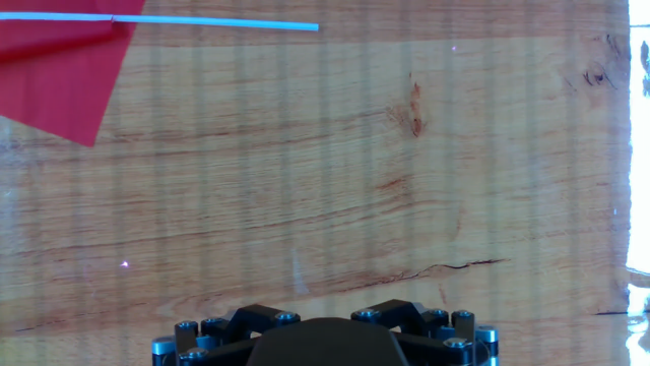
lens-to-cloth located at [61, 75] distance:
437 millimetres.
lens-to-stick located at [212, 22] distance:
438 millimetres.
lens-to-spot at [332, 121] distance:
442 millimetres.
